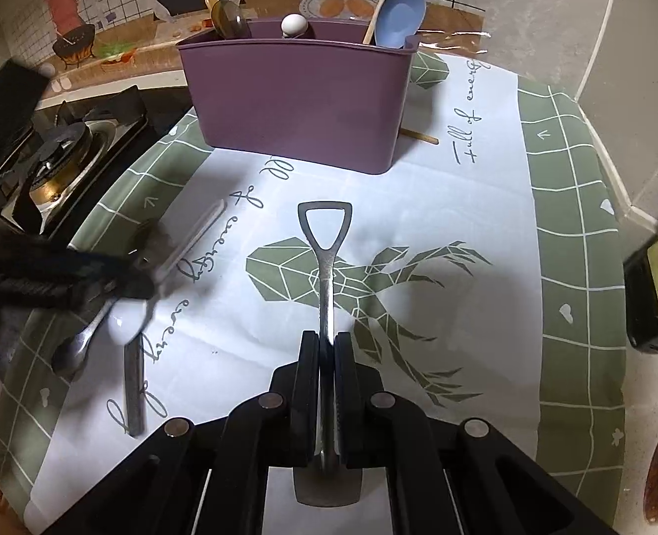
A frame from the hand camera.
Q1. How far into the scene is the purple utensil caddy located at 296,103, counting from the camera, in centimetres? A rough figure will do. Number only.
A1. 20

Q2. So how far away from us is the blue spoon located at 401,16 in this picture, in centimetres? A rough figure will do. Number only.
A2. 17

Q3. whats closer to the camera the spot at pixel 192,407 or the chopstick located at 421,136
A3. spot at pixel 192,407

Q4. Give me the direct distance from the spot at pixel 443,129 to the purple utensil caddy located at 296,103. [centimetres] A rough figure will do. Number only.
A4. 16

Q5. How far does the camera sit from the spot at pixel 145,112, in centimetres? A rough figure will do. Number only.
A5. 28

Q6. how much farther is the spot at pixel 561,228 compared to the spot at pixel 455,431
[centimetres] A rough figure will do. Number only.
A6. 13

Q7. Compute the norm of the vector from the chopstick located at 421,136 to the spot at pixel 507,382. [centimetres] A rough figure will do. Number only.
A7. 22

